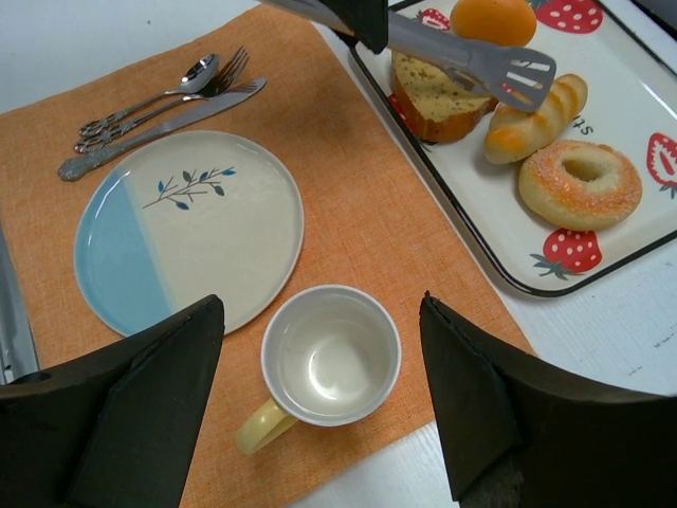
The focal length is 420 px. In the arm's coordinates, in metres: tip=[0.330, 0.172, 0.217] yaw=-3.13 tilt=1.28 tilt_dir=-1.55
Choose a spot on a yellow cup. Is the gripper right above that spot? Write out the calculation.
Yellow cup: at (330, 355)
Where the gripper would land: (338, 375)
Gap right in the image ≈ -0.007 m
Gap up in the image ≈ 0.015 m
Image right, in the arm's axes = (cos(yaw), sin(yaw)) = (cos(-3.13), sin(-3.13)) = (-1.000, -0.012)
Image up, in the arm's axes = (-sin(yaw), cos(yaw)) = (0.012, -1.000)
Move = gap right × image right + gap up × image up = -0.007 × (-1.000, -0.012) + 0.015 × (0.012, -1.000) = (0.007, -0.015) m
Target = tip + move = (0.330, 0.172) + (0.007, -0.015) = (0.337, 0.157) m
Length of the move = √(0.007² + (-0.015)²) = 0.017 m
Lined up (within 0.02 m)? 0.017 < 0.02, so yes
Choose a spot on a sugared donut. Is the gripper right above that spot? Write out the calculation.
Sugared donut: at (580, 182)
Where the gripper would land: (338, 375)
Gap right in the image ≈ 0.201 m
Gap up in the image ≈ 0.151 m
Image right, in the arm's axes = (cos(yaw), sin(yaw)) = (cos(-3.13), sin(-3.13)) = (-1.000, -0.012)
Image up, in the arm's axes = (-sin(yaw), cos(yaw)) = (0.012, -1.000)
Move = gap right × image right + gap up × image up = 0.201 × (-1.000, -0.012) + 0.151 × (0.012, -1.000) = (-0.199, -0.153) m
Target = tip + move = (0.330, 0.172) + (-0.199, -0.153) = (0.131, 0.019) m
Length of the move = √((-0.199)² + (-0.153)²) = 0.251 m
Lined up (within 0.02 m)? 0.251 ≥ 0.02, so no
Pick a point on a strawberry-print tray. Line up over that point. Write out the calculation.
Strawberry-print tray: at (624, 107)
Where the gripper would land: (338, 375)
Gap right in the image ≈ 0.283 m
Gap up in the image ≈ 0.258 m
Image right, in the arm's axes = (cos(yaw), sin(yaw)) = (cos(-3.13), sin(-3.13)) = (-1.000, -0.012)
Image up, in the arm's axes = (-sin(yaw), cos(yaw)) = (0.012, -1.000)
Move = gap right × image right + gap up × image up = 0.283 × (-1.000, -0.012) + 0.258 × (0.012, -1.000) = (-0.280, -0.261) m
Target = tip + move = (0.330, 0.172) + (-0.280, -0.261) = (0.050, -0.089) m
Length of the move = √((-0.280)² + (-0.261)²) = 0.383 m
Already lined up (within 0.02 m)? 0.383 ≥ 0.02, so no
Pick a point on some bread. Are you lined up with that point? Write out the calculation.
Bread: at (534, 114)
Where the gripper would land: (338, 375)
Gap right in the image ≈ 0.168 m
Gap up in the image ≈ 0.211 m
Image right, in the arm's axes = (cos(yaw), sin(yaw)) = (cos(-3.13), sin(-3.13)) = (-1.000, -0.012)
Image up, in the arm's axes = (-sin(yaw), cos(yaw)) = (0.012, -1.000)
Move = gap right × image right + gap up × image up = 0.168 × (-1.000, -0.012) + 0.211 × (0.012, -1.000) = (-0.165, -0.213) m
Target = tip + move = (0.330, 0.172) + (-0.165, -0.213) = (0.165, -0.041) m
Length of the move = √((-0.165)² + (-0.213)²) = 0.269 m
Lined up (within 0.02 m)? 0.269 ≥ 0.02, so no
